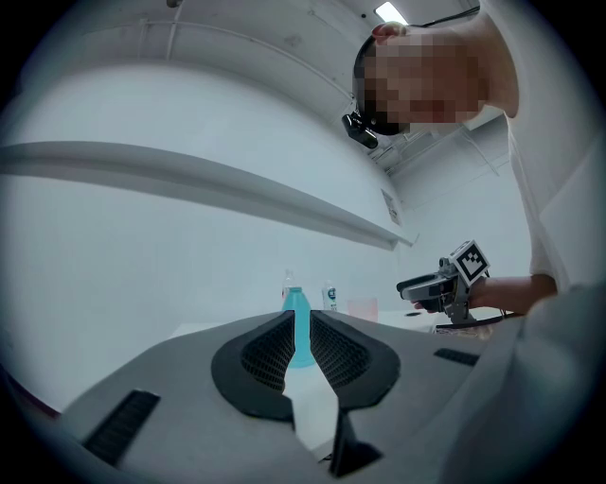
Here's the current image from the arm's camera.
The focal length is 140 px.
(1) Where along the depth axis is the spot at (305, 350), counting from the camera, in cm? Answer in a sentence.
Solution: In camera coordinates, the spot at (305, 350) has a depth of 20.9 cm.
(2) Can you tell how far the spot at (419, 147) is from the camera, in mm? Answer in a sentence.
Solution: From where the picture was taken, the spot at (419, 147) is about 2091 mm away.
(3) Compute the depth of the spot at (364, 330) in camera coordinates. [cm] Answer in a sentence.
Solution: In this image, the depth of the spot at (364, 330) is roughly 7.3 cm.
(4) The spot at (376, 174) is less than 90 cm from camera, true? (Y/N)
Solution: N
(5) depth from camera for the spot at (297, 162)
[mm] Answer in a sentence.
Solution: The depth of the spot at (297, 162) is 971 mm.
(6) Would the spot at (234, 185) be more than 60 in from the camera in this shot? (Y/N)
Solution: N
